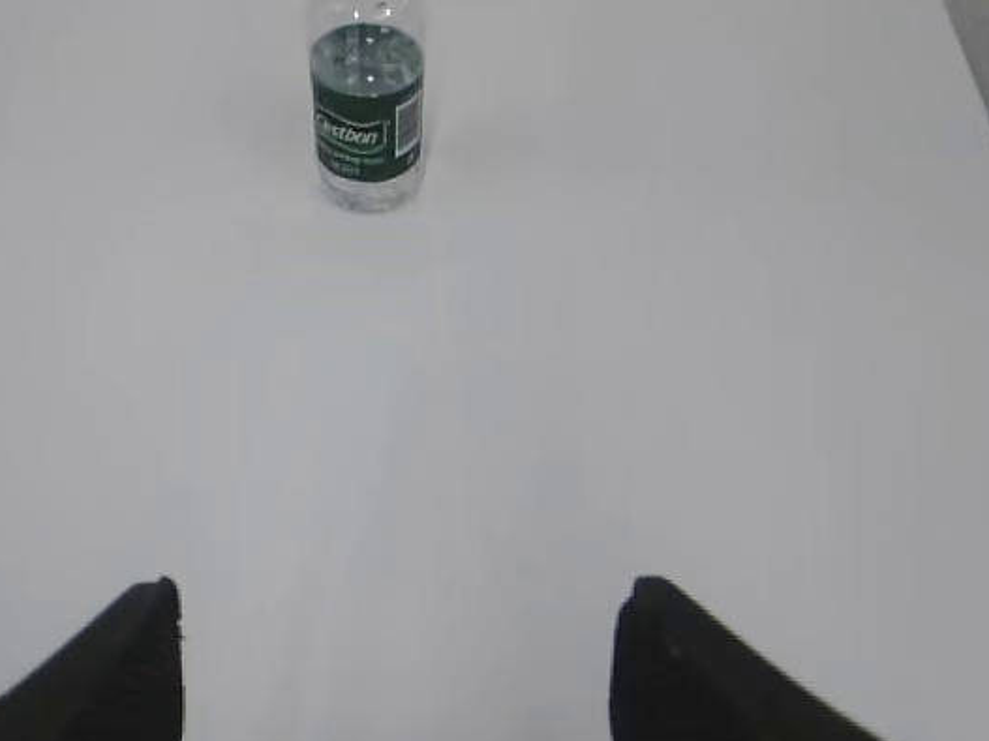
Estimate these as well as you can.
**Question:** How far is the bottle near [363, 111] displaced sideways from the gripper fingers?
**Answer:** left 0.7 centimetres

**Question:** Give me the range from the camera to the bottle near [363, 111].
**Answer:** approximately 44.9 centimetres

